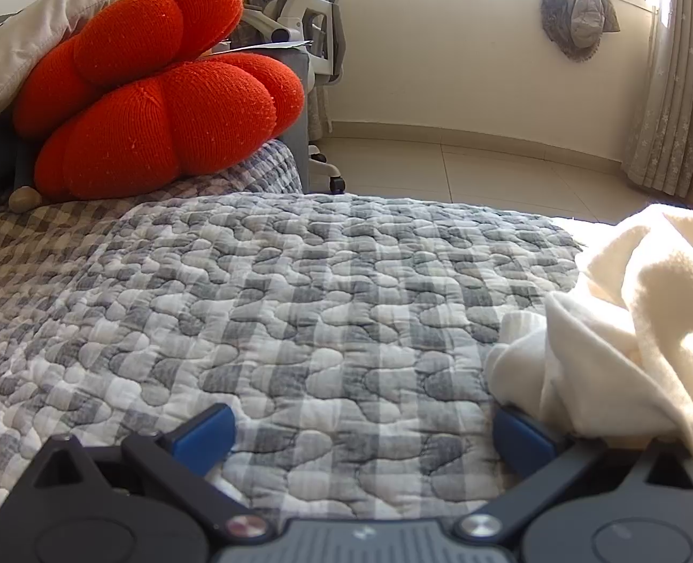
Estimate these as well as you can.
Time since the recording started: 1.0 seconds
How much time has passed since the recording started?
1.0 seconds have passed since the recording started.
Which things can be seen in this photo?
A checked quilt, a puffy red-orange knitted object, a cream cloth, part of an office chair, a curtain and a hat-like item on the wall are in view.
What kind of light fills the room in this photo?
Natural daylight
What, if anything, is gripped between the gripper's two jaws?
Nothing is gripped between the jaws, which are open, though a cream cloth lies against the right one.
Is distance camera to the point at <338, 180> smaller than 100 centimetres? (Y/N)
N
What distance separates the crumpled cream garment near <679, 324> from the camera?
8.4 centimetres
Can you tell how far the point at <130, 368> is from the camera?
17.0 centimetres
